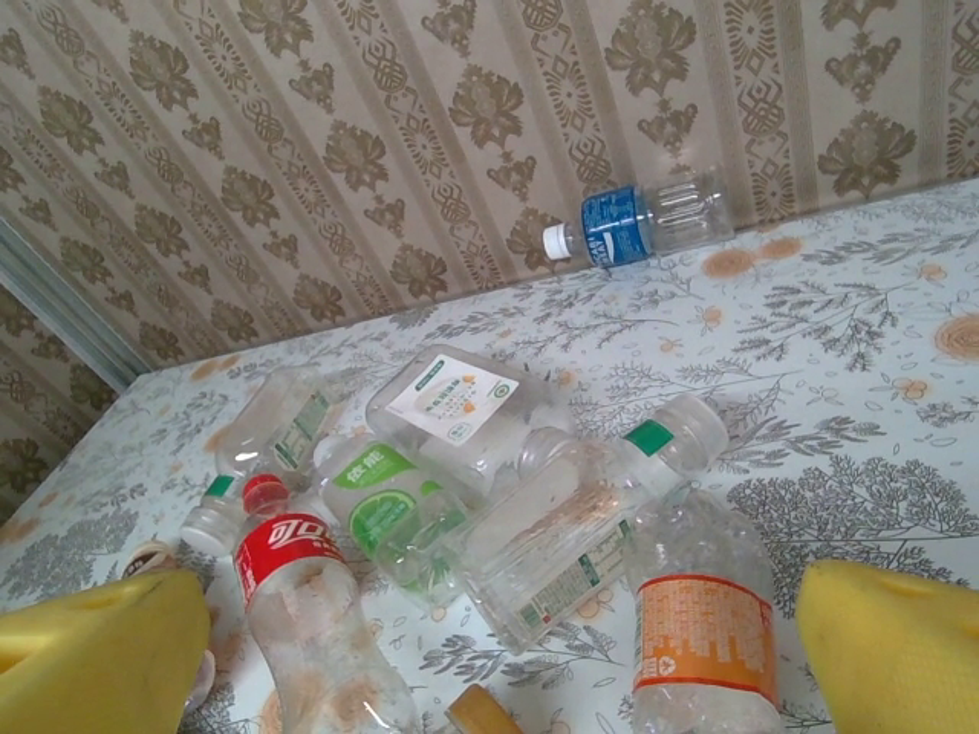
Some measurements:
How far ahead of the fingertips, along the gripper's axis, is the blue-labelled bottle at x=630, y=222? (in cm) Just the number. 43
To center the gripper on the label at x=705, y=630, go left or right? right
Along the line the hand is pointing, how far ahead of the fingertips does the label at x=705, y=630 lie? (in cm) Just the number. 9
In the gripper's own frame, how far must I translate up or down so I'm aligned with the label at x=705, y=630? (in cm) down 11
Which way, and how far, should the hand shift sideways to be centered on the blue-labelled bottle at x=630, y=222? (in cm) right 12
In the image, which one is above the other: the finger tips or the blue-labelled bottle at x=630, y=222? the blue-labelled bottle at x=630, y=222
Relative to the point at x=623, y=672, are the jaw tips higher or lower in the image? higher
